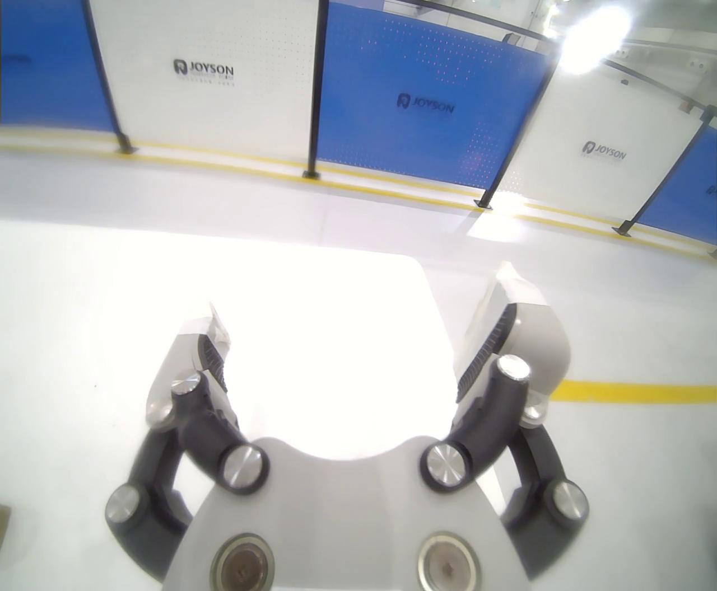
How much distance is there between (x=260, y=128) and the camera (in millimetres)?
1932

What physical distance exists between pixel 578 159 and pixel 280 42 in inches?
91.39

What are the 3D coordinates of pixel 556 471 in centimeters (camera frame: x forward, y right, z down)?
(7.0, 5.6, 5.2)

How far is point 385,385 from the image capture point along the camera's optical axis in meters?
0.304

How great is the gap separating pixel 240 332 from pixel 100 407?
0.145 m

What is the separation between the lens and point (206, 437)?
0.068m

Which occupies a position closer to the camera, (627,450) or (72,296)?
(72,296)

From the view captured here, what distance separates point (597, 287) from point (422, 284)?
1.734 m

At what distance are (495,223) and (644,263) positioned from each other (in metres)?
1.272

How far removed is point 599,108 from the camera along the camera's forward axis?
69.60 inches

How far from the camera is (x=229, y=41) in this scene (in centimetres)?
157.8

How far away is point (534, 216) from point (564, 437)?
2033mm

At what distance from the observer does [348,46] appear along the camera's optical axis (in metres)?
1.595

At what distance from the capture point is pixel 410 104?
180.4 centimetres

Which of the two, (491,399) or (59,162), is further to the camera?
(59,162)

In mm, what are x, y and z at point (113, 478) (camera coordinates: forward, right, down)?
(205, -197, 160)

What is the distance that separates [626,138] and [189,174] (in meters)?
3.224

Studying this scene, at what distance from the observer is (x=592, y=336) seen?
121.0 cm

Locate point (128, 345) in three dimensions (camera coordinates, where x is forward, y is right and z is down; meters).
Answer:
(0.290, -0.249, 0.068)

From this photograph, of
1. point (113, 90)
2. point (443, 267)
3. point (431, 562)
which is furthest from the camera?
point (113, 90)

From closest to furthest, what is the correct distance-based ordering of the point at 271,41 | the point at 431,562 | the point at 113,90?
the point at 431,562, the point at 271,41, the point at 113,90

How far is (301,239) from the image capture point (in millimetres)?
1452

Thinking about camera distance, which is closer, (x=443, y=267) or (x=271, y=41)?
(x=443, y=267)
